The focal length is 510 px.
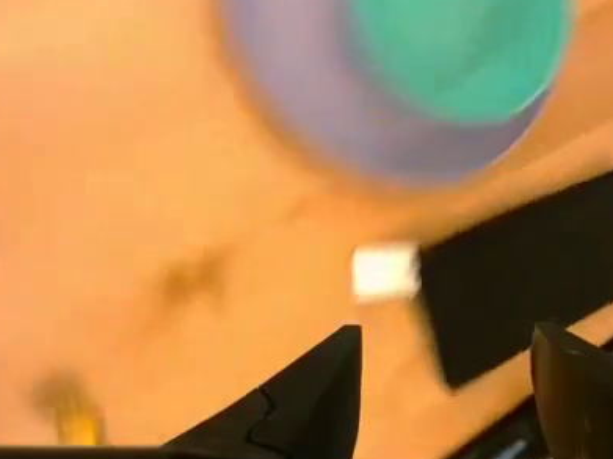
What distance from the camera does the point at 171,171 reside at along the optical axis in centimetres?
33.6

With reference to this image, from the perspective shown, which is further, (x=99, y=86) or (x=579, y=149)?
(x=579, y=149)

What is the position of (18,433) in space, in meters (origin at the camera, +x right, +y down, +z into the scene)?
(-0.167, 0.120, 0.320)

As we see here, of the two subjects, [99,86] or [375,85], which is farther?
[375,85]

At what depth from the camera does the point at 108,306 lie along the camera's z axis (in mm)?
330

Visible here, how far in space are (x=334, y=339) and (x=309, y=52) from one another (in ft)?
0.960

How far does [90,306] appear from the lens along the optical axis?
328 millimetres

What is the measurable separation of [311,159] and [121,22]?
13.7 centimetres

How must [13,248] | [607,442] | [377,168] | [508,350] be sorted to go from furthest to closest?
[508,350]
[377,168]
[13,248]
[607,442]

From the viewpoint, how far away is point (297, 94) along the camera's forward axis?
34.3 centimetres

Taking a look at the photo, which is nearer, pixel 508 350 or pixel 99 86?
pixel 99 86

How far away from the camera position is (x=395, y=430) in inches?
15.08

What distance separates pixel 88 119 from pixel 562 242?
35.6 cm

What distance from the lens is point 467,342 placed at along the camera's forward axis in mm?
378

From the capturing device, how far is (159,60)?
0.332 m

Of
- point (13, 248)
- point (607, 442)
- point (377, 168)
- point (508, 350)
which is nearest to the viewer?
point (607, 442)

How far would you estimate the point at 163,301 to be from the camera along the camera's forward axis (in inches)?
13.29

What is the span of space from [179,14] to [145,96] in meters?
0.055

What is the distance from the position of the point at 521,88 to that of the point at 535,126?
0.087 meters

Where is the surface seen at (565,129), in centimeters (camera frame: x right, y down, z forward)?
(22.2, -8.7, 41.2)

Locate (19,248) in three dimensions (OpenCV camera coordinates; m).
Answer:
(-0.161, 0.012, 0.318)

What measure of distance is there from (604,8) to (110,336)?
18.46 inches

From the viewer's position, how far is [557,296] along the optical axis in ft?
1.315
